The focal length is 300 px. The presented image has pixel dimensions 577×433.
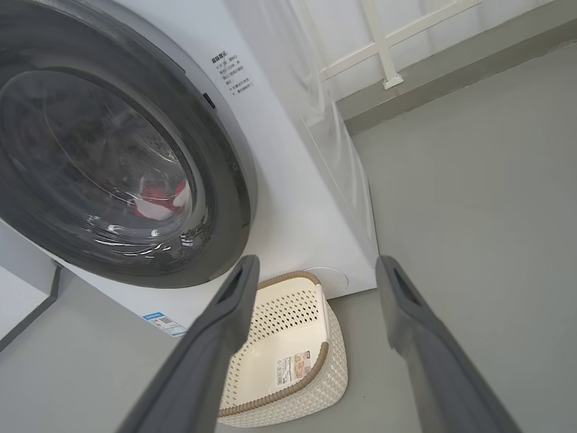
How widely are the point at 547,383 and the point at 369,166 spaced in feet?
2.48

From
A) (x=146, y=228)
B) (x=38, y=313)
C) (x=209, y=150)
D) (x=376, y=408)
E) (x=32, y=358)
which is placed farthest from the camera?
(x=38, y=313)

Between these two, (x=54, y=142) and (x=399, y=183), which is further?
(x=399, y=183)

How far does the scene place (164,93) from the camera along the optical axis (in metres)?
0.34

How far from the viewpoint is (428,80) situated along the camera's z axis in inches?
42.42

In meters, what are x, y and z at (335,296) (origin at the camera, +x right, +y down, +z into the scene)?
(0.099, 0.171, 0.620)

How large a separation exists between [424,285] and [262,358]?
1.252ft

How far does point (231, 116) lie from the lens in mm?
412

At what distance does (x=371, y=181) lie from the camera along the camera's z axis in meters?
0.92

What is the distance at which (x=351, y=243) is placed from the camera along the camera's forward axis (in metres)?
0.52

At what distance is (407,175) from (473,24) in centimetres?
79.8

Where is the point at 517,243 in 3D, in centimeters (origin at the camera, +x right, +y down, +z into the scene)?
(43.4, 5.1, 52.8)

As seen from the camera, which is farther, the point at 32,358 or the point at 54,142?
the point at 32,358

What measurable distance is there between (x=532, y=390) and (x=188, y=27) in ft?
2.07

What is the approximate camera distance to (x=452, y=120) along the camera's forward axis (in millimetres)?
936

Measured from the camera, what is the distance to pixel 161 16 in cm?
33.7

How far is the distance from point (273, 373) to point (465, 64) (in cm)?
115.9

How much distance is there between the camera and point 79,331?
120.9 cm

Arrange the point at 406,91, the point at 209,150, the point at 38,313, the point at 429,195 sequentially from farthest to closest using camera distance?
the point at 38,313 > the point at 406,91 > the point at 429,195 > the point at 209,150

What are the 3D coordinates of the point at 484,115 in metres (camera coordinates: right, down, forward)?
(0.590, -0.305, 0.872)

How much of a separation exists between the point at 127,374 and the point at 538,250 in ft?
3.47

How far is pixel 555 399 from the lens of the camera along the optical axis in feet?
1.12

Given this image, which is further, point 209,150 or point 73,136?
point 73,136
